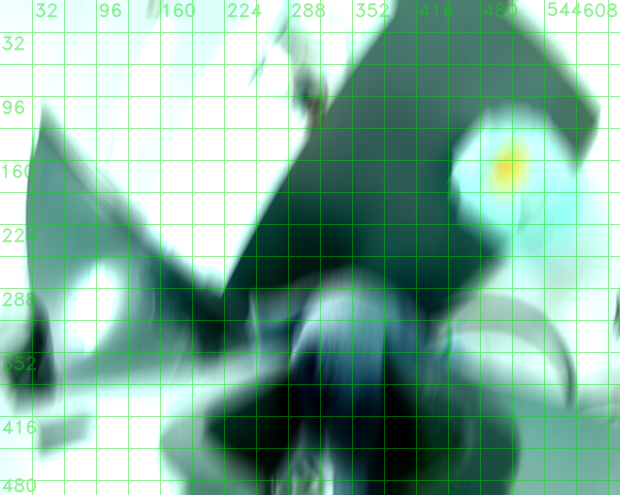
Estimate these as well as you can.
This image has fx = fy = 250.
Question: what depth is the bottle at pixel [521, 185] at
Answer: 11.1 cm.

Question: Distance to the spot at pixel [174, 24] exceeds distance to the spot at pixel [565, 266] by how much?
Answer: 198.2 cm.

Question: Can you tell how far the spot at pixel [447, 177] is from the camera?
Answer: 20.5 cm.

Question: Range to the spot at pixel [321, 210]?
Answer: 24.1 cm.

